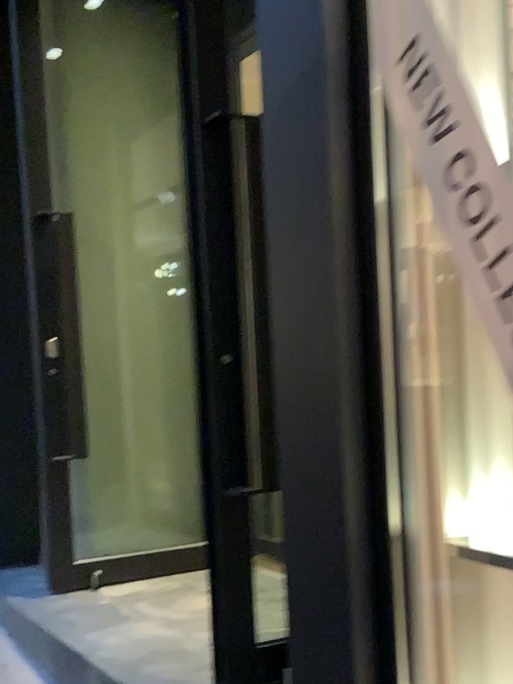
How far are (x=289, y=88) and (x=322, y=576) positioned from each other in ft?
3.09

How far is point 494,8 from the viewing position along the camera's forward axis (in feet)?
10.1

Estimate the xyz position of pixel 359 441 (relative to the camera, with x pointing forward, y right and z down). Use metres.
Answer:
(1.87, 0.19, 0.19)

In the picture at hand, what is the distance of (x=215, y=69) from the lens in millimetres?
2568

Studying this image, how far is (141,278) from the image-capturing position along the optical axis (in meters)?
4.37

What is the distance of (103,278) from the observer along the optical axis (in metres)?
4.33

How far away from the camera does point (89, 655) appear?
9.97ft

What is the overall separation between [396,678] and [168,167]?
3021 mm

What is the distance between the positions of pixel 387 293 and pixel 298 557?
529mm

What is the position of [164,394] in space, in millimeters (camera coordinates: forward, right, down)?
(4330, -404, 232)

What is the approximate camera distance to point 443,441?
1807 mm

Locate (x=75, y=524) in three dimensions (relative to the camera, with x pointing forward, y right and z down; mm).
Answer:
(4269, -785, 796)

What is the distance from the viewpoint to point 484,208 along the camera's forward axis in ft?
5.27

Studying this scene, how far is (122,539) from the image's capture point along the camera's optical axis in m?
4.32

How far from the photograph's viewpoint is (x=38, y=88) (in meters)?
4.08
